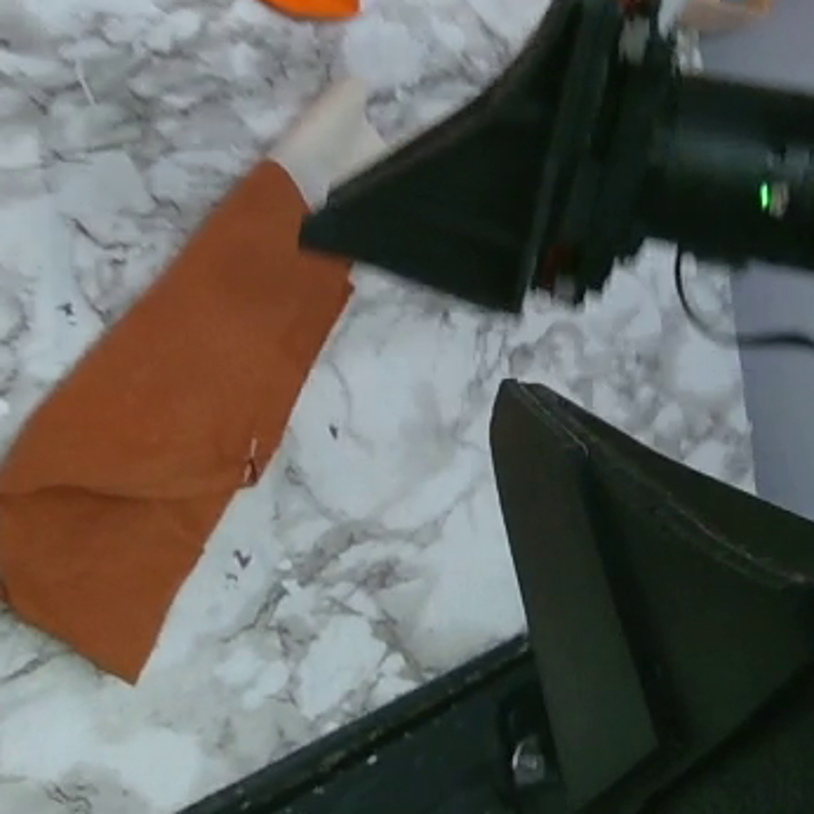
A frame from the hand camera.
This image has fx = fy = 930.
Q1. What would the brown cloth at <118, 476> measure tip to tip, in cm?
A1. 21.6

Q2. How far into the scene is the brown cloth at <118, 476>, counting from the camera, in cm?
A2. 35.8

